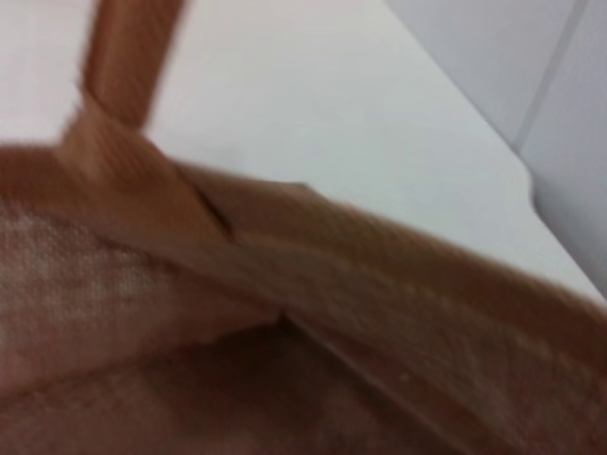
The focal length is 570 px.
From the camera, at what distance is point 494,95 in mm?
524

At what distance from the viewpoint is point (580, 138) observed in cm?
42.8

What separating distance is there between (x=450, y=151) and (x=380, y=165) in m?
0.066

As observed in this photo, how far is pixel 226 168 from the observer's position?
446 mm

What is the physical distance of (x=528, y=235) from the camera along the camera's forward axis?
41.5 cm

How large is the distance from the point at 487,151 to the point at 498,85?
0.231ft

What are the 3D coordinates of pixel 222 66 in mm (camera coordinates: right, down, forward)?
(-85, -158, 562)

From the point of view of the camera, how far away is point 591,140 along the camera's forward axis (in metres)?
0.417

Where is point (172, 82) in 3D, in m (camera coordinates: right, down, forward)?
(-0.126, -0.134, 0.532)

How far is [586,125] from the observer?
0.422m

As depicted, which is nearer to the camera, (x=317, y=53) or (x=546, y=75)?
(x=546, y=75)

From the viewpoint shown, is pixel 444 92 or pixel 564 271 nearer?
pixel 564 271

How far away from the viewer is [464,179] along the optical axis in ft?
1.502

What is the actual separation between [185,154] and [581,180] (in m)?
0.302

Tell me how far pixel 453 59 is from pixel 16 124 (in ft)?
1.336

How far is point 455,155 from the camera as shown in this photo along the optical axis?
18.95 inches

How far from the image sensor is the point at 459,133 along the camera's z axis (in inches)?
19.95

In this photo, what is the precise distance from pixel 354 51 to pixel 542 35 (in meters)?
0.208

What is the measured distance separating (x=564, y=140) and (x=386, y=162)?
135mm

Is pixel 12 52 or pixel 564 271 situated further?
pixel 12 52

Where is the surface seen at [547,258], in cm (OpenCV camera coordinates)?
(16.4, 2.1, 39.9)
